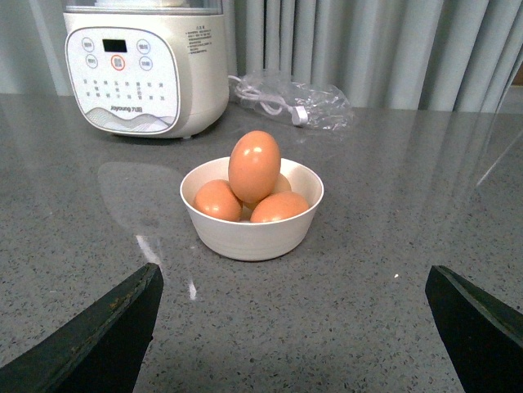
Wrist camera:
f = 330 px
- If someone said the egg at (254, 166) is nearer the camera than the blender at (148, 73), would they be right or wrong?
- right
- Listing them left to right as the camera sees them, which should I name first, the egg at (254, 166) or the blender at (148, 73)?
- the blender
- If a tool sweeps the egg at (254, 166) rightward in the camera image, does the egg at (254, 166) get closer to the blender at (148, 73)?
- no
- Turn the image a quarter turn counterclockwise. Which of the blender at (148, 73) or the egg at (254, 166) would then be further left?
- the blender
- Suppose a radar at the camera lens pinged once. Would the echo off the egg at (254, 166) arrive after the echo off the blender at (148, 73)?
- no
